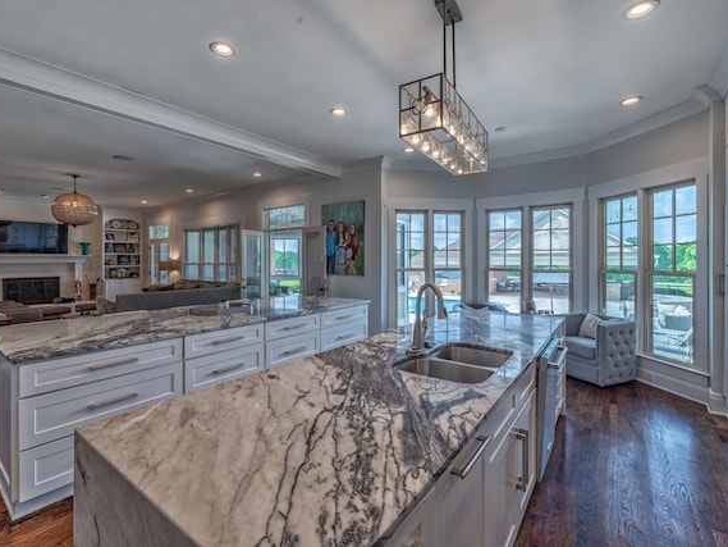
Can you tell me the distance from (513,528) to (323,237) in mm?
4466

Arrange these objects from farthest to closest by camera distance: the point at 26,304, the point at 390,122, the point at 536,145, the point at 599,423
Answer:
the point at 26,304, the point at 536,145, the point at 390,122, the point at 599,423

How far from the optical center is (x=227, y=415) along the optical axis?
115cm

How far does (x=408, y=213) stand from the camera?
539 cm

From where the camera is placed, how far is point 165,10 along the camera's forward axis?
6.78 feet

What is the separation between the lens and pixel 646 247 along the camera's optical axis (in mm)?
4156

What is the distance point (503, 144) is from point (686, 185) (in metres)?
1.88

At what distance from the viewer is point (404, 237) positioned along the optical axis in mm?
5381

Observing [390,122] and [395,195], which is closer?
[390,122]

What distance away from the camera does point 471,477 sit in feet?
3.73

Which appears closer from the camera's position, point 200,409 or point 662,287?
point 200,409

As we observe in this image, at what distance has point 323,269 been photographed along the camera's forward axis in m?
5.59

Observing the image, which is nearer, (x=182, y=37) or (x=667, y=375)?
(x=182, y=37)

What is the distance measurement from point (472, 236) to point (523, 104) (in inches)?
88.4

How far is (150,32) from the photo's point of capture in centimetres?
226

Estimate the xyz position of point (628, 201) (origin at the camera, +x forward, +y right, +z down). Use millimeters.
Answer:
(4342, 3101, -842)

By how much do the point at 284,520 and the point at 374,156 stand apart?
4.85 metres

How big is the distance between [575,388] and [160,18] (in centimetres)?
481

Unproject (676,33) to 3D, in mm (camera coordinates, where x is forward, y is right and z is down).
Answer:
(2436, 2044, -1570)

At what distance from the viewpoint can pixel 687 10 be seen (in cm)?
221

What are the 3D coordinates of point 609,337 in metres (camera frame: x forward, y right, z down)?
(3.92, 2.60, 0.68)

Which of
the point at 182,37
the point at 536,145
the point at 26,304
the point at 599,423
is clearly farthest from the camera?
the point at 26,304

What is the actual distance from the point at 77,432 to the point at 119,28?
2405 mm
